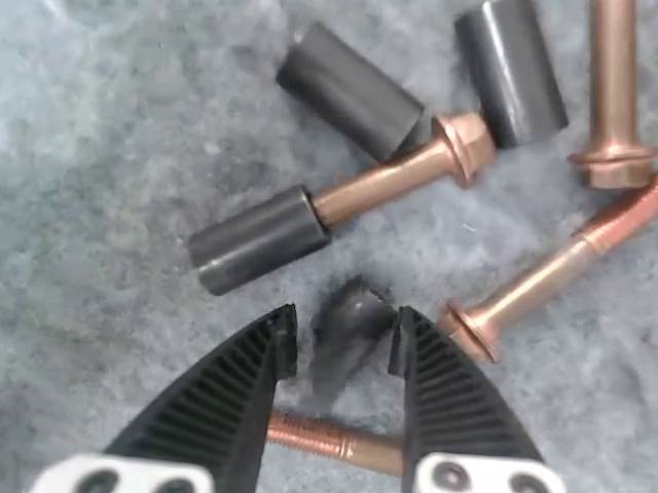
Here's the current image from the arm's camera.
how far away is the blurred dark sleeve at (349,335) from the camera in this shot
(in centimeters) 13.5 centimetres
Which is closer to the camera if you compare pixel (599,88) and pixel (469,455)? pixel (469,455)
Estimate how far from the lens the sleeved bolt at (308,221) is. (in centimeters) 12.5 centimetres
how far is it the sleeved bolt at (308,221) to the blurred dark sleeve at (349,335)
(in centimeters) 3.6 centimetres
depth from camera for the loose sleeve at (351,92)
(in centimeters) 11.6 centimetres
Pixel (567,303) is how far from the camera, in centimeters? 13.7 centimetres
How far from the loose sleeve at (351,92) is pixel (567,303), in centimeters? 8.7 centimetres
